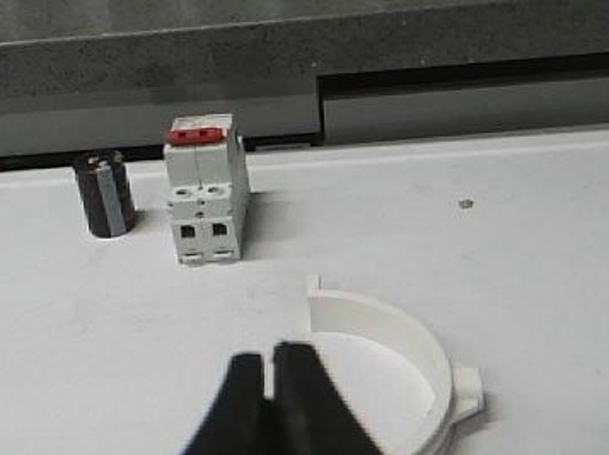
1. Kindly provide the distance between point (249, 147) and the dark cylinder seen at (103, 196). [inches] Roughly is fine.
5
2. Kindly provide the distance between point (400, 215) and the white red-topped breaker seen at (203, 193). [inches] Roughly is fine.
5
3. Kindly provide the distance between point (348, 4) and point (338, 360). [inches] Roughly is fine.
10
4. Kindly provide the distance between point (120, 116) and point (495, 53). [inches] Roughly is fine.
10
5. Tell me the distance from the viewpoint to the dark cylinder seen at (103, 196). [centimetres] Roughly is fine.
49
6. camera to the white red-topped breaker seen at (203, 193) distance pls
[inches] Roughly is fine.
18
